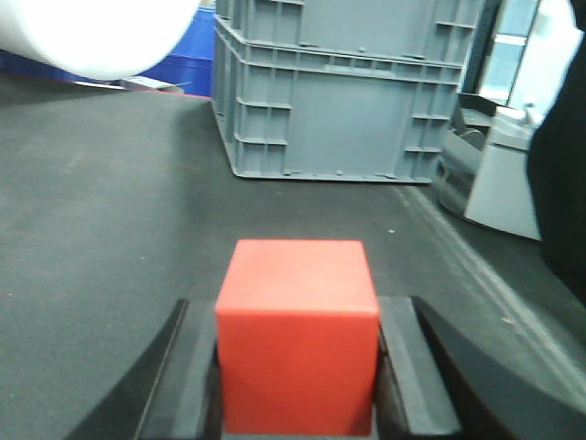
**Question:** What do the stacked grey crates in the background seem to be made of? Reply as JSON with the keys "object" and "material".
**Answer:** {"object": "stacked grey crates", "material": "plastic"}

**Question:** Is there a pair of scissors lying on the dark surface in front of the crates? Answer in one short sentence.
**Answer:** No, there are no scissors to be seen on the dark surface.

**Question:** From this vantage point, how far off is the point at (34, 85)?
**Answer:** 116.3 cm.

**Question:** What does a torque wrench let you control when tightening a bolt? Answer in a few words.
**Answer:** How much turning force is applied

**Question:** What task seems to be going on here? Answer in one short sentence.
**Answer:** The gripper seems to be picking up or moving a red-orange block.

